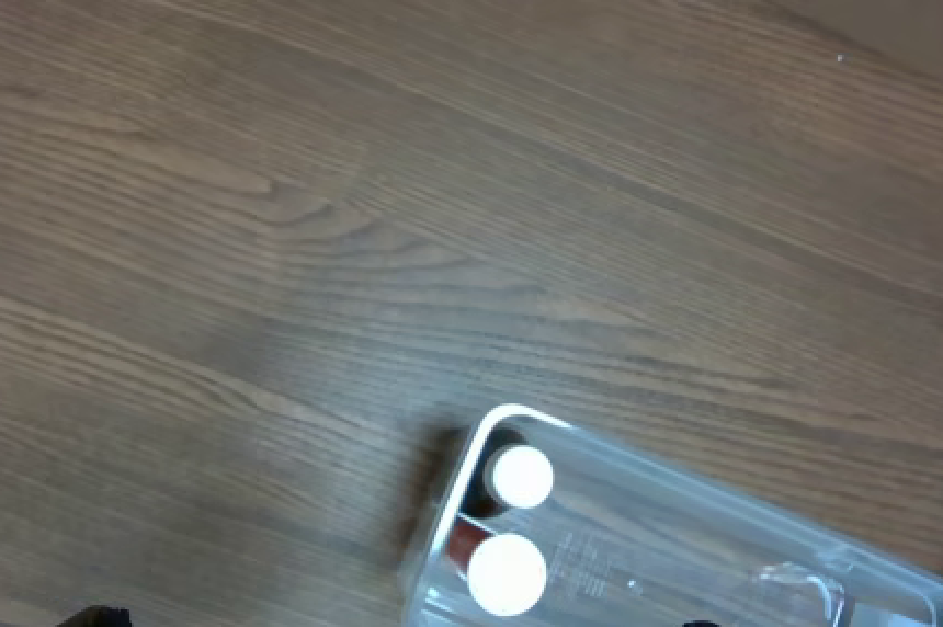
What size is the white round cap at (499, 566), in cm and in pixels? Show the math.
Actual span ≈ 3.4 cm
Edge pixels: (478, 545), (533, 601)
Apparent span = √((533 - 478)² + (601 - 545)²) = 78 px
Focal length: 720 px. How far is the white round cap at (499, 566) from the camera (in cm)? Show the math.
Depth = focal length · actual span / apparent span = 720 · 3.4 / 78 = 31.4 cm
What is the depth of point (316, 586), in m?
0.426
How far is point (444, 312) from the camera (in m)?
0.449
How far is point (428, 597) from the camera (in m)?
0.438
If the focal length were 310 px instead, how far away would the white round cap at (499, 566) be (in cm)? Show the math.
Depth = focal length · actual span / apparent span = 310 · 3.4 / 78 = 13.5 cm
